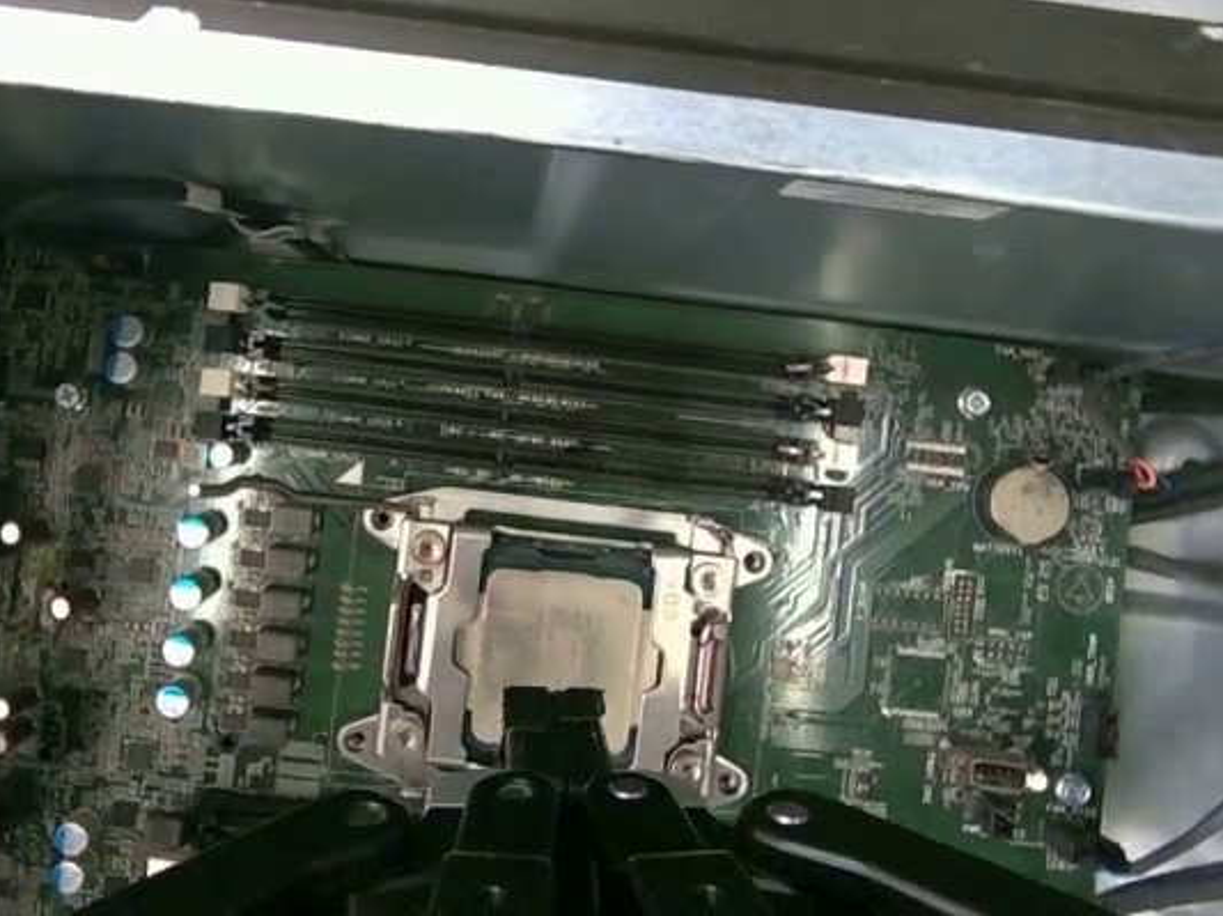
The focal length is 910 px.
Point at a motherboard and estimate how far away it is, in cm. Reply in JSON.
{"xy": [258, 519], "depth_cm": 22.7}
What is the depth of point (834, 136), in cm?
8.2
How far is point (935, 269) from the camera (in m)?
0.167
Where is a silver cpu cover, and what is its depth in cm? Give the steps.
Location: (524, 588)
Endpoints: (388, 633), (723, 669)
Size in pixels = sqrt((723 - 388)^2 + (669 - 633)^2) = 337 px
Actual size ≈ 8.3 cm
Distance from the camera = focal length * actual size / size in pixels = 910 * 8.3 / 337 = 22.4 cm
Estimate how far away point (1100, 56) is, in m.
0.081
